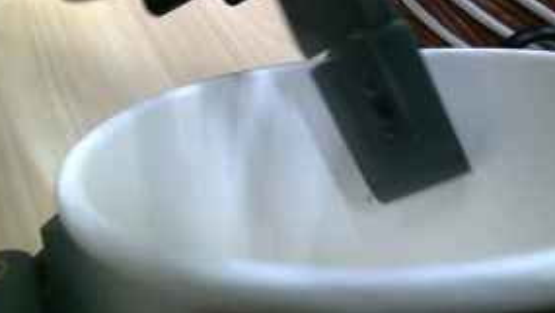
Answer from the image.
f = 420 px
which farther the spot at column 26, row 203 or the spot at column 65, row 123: The spot at column 65, row 123.
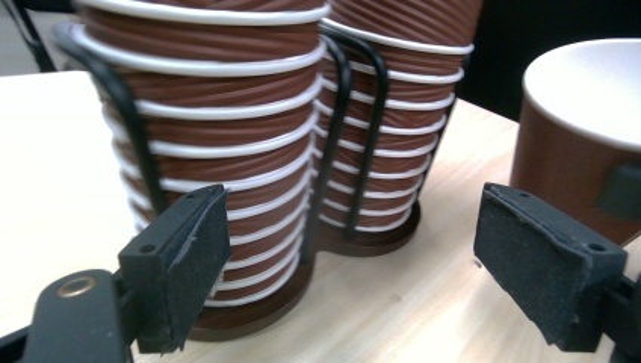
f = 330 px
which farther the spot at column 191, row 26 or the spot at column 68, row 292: The spot at column 191, row 26.
